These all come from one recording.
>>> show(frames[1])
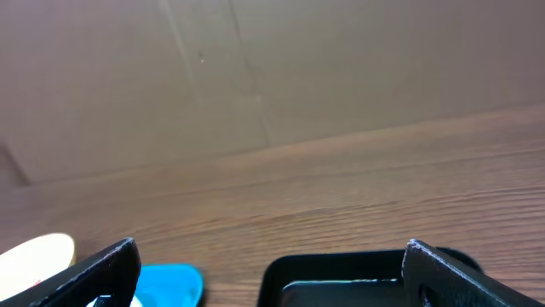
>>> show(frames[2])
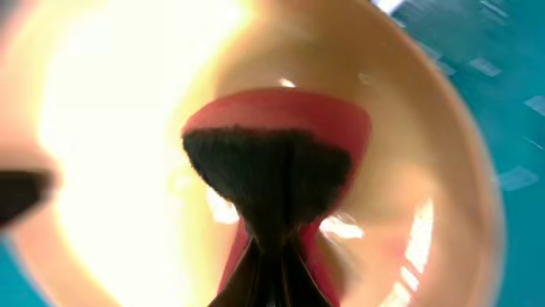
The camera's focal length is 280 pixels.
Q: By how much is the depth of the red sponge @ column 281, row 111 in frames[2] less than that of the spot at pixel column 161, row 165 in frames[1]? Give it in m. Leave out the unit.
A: 0.650
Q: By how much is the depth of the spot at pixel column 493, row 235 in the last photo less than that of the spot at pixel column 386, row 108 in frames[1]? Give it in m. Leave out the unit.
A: 0.487
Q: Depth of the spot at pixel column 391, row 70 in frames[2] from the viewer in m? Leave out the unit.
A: 0.084
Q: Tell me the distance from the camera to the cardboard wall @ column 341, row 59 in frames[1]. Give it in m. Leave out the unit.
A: 0.555
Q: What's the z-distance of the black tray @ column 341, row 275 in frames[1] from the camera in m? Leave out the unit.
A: 0.283
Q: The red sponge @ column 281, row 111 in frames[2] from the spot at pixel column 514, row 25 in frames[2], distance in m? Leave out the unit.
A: 0.069
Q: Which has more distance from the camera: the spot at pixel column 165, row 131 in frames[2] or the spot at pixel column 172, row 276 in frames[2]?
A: spot at pixel column 172, row 276 in frames[2]
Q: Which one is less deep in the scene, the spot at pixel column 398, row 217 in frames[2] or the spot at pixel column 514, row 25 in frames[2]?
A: spot at pixel column 514, row 25 in frames[2]
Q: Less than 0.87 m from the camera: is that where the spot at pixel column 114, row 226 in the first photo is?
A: yes
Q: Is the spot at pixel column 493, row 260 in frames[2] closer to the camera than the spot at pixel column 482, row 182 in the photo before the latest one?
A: yes
